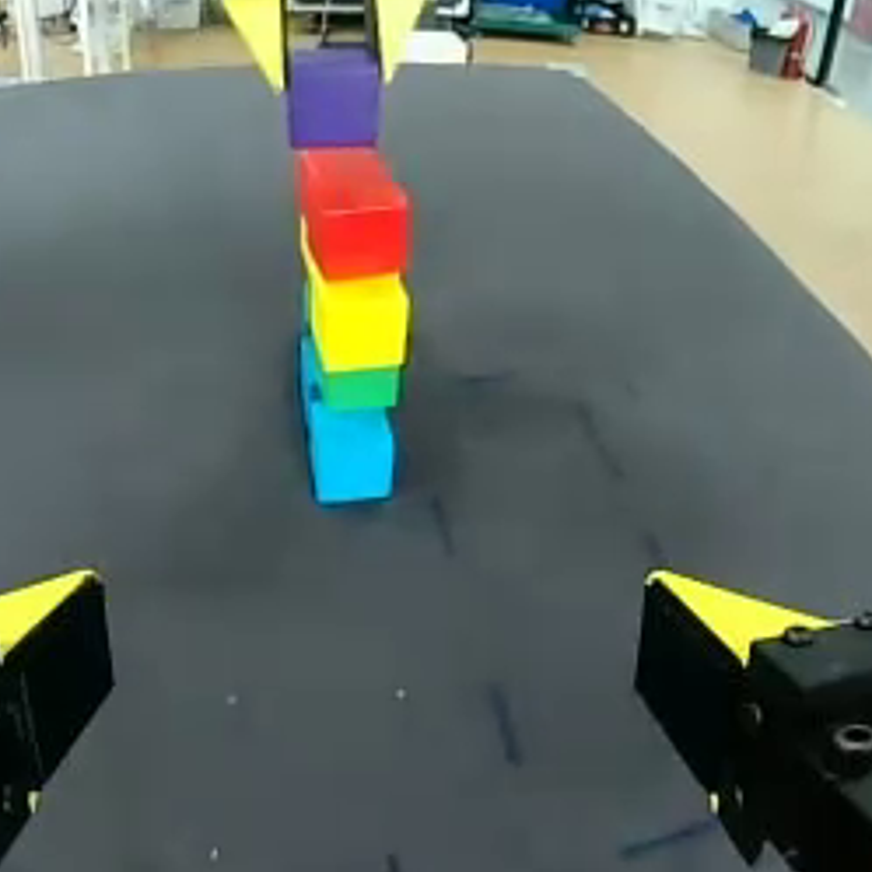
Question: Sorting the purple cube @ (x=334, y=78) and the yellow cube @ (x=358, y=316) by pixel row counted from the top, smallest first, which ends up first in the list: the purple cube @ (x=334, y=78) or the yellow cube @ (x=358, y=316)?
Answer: The purple cube

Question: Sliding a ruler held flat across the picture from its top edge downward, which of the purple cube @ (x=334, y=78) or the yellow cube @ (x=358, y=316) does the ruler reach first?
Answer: The purple cube

